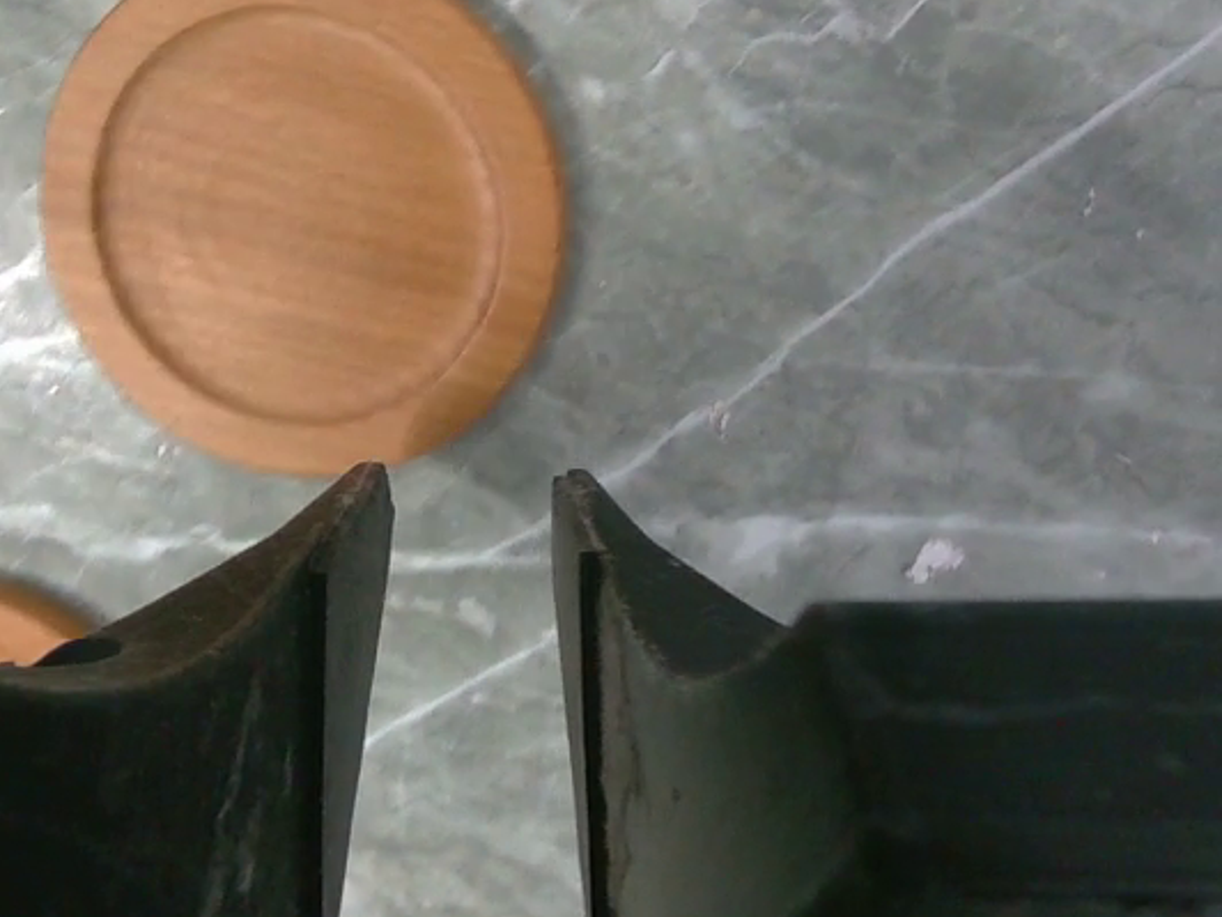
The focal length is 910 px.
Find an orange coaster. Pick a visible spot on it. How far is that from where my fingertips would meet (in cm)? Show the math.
Where the fingertips would meet: pixel (485, 477), depth ≈ 14.9 cm
Orange coaster: pixel (306, 185), depth ≈ 15.0 cm
Ahead = object depth - fingertip depth = 15.0 - 14.9 = 0.1 cm
Right of the fingertips ≈ -3.0 cm
Down from the fingertips ≈ -4.8 cm
Distance = √(ahead² + right² + down²) = √(0.1² + (-3.0)² + (-4.8)²) = 5.7 cm
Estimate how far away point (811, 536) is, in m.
0.17
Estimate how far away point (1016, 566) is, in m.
0.17
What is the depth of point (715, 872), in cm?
4.8
